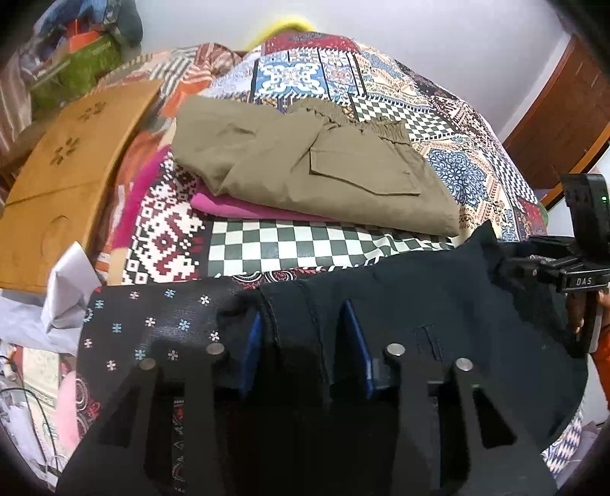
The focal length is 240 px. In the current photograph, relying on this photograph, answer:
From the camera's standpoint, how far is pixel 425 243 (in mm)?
228

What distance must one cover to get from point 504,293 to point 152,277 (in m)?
0.284

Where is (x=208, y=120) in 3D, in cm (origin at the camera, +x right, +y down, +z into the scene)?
(-10.7, -13.7, 21.2)

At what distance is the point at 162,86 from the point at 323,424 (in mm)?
751

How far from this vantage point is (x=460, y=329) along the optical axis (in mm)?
121

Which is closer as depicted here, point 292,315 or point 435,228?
point 292,315

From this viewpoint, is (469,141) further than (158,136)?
No

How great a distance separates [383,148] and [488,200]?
7.02 inches

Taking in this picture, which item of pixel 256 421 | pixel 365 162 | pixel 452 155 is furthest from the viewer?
pixel 452 155

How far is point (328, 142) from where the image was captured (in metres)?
0.224

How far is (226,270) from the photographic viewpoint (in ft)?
0.561

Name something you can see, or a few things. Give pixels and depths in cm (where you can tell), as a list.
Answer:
- tan wooden board [69, 172]
- patterned bedspread [267, 248]: 18.8 cm
- folded pink garment [236, 206]: 19.3 cm

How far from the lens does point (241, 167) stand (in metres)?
0.178

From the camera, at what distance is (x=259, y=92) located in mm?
336

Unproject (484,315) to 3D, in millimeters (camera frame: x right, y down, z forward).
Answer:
(126, 49, 126)

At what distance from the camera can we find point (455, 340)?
116 millimetres

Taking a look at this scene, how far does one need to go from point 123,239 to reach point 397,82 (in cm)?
58.7

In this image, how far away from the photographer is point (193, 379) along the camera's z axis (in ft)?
0.192
